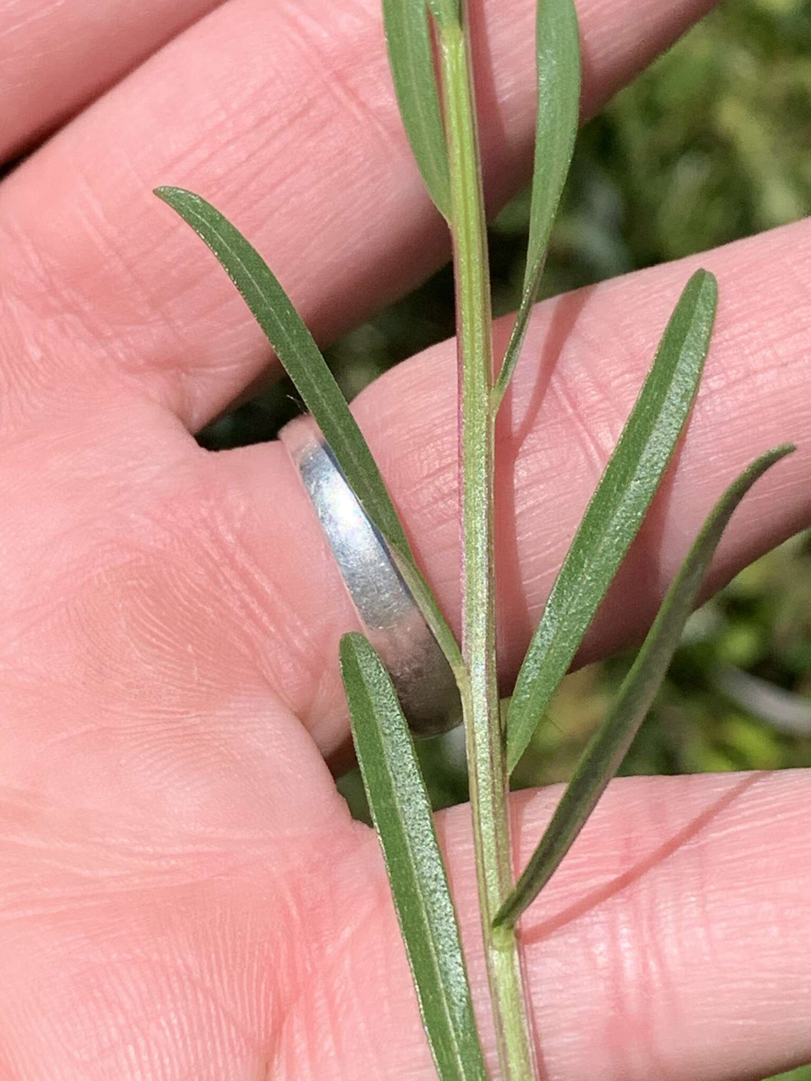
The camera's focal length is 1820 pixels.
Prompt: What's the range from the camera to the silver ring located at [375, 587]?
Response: Its depth is about 11.4 centimeters.

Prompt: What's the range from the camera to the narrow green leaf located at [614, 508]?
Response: Its depth is about 9.9 centimeters.

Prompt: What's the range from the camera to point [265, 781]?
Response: Its depth is about 11.1 centimeters.

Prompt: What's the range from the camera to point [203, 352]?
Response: Its depth is about 12.5 centimeters.

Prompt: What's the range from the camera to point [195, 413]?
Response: Its depth is about 12.8 centimeters.

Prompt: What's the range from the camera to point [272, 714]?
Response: Its depth is about 11.4 centimeters.

